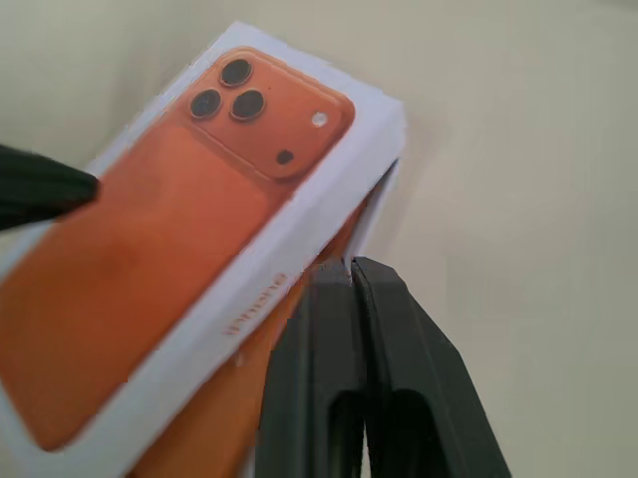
point x=437, y=332 depth (from camera): 6.8 centimeters
point x=363, y=302 depth (from camera): 7.3 centimeters
point x=330, y=150 depth (from camera): 13.7 centimeters
point x=287, y=171 depth (from camera): 13.7 centimeters
